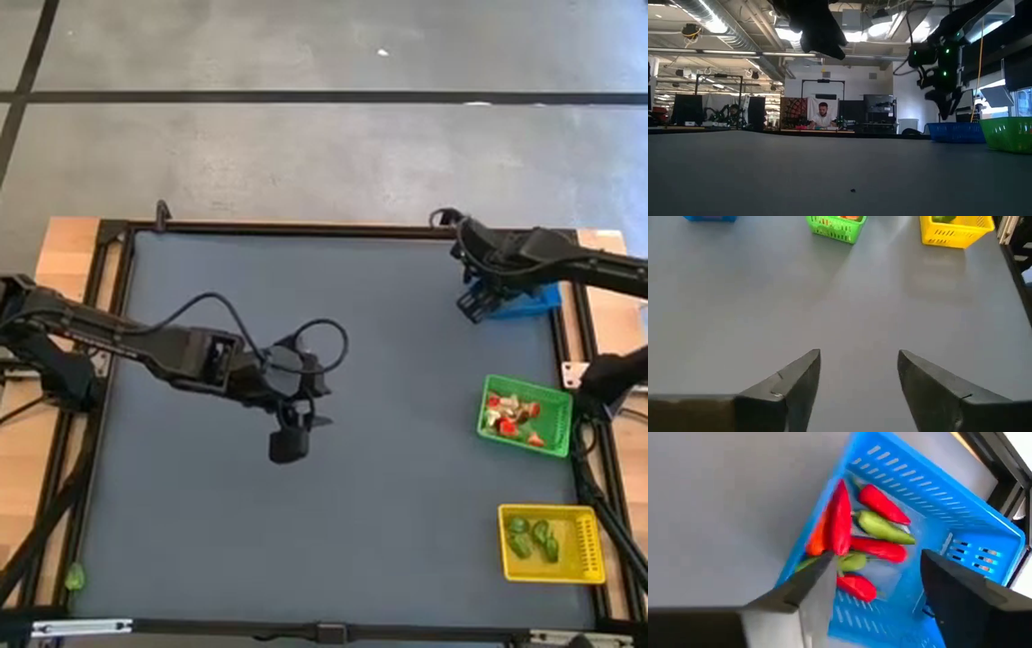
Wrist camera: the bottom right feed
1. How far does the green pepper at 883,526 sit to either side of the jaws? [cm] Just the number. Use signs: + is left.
-1.2
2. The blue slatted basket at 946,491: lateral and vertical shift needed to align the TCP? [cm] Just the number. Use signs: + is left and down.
[-5.0, -2.5]
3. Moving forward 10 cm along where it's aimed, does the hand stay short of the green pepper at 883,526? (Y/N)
N
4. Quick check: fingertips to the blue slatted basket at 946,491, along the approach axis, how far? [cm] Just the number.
4.8
